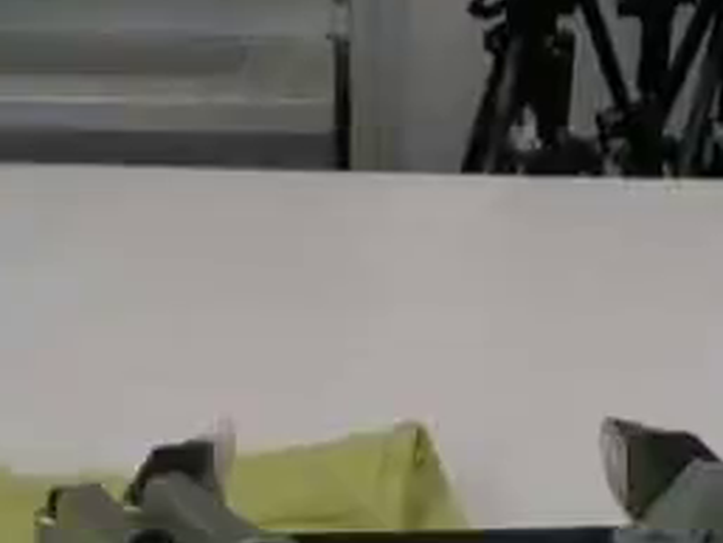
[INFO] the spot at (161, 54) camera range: 1.356 m
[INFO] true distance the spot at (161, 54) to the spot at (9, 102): 0.281 m
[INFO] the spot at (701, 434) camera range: 0.366 m
